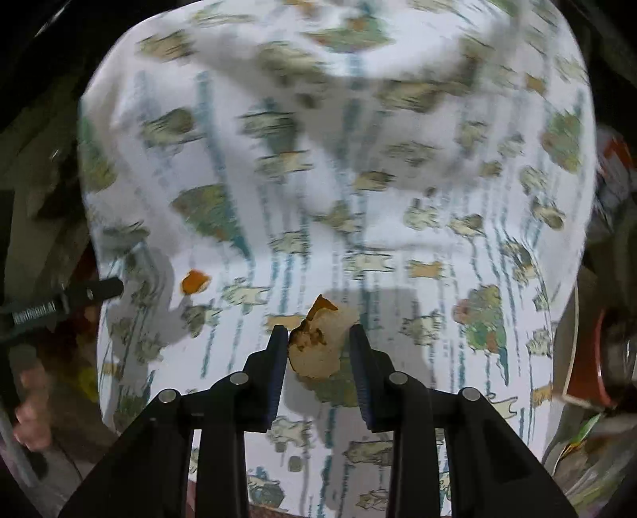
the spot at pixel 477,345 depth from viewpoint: 7.6 in
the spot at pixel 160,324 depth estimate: 9.5 in
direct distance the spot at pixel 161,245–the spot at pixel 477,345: 13.9 in
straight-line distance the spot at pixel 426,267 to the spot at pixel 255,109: 8.5 in
